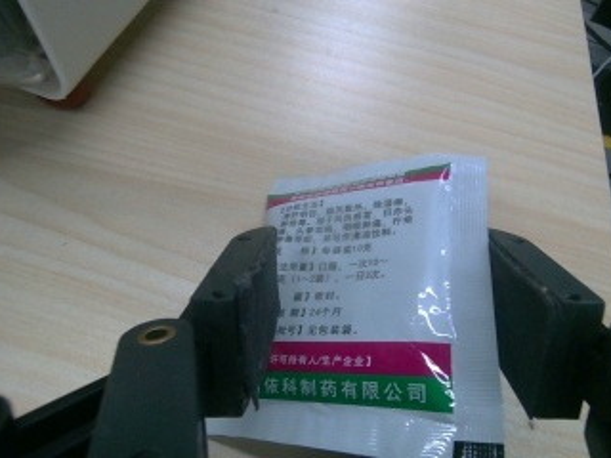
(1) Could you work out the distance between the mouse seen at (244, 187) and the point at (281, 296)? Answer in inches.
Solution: No mouse in this image.
